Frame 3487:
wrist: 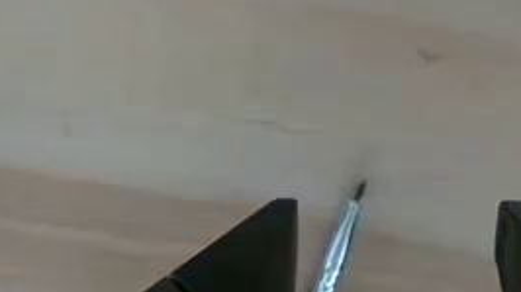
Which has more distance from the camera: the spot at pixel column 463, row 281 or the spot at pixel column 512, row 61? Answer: the spot at pixel column 463, row 281
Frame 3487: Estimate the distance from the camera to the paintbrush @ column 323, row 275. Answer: ~15.8 cm
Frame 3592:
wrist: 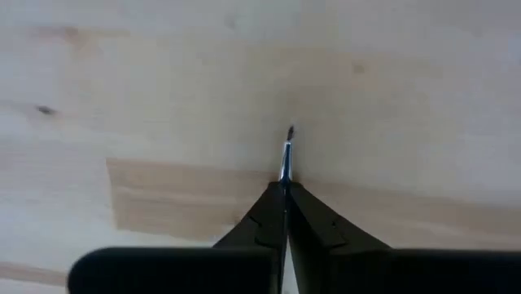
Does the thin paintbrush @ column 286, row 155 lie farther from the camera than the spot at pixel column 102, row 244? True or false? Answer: false
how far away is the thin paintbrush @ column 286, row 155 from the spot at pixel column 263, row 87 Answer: ~2.8 cm
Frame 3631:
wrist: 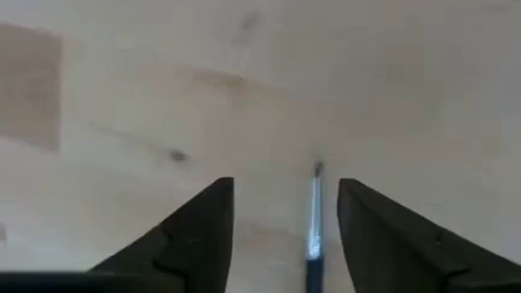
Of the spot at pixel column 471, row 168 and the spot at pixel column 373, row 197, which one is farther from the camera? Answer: the spot at pixel column 471, row 168
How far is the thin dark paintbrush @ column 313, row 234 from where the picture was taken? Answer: ~14.7 cm
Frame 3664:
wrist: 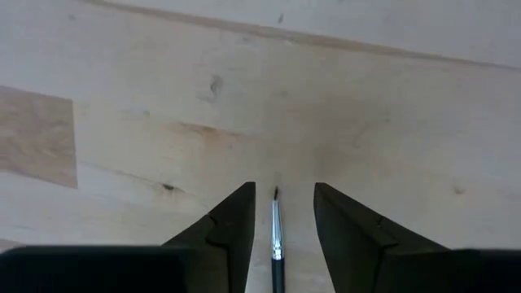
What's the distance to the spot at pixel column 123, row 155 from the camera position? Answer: ~12.6 cm
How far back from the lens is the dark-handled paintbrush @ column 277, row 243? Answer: ~12.9 cm
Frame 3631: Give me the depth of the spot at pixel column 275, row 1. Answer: ~12.0 cm
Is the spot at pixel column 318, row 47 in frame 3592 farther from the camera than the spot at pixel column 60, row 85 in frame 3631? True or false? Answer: false
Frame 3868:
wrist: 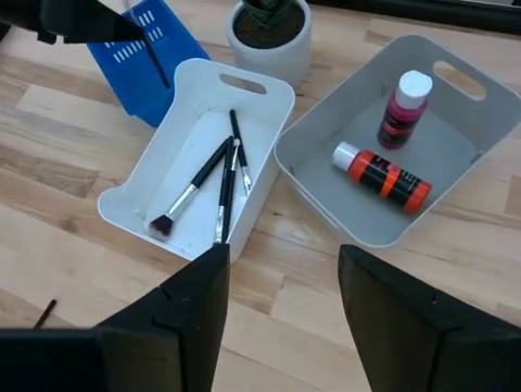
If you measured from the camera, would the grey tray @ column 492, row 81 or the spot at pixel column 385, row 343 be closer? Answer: the spot at pixel column 385, row 343
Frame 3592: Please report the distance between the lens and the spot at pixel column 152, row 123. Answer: ~10.8 cm
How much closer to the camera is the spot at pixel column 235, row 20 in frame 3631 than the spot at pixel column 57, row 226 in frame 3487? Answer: 3.9 cm
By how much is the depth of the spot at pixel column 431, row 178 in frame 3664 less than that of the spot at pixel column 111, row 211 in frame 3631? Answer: 5.0 cm
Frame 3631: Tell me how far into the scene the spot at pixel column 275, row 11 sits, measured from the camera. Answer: ~12.1 cm
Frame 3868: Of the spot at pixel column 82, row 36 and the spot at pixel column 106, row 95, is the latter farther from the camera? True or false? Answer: true
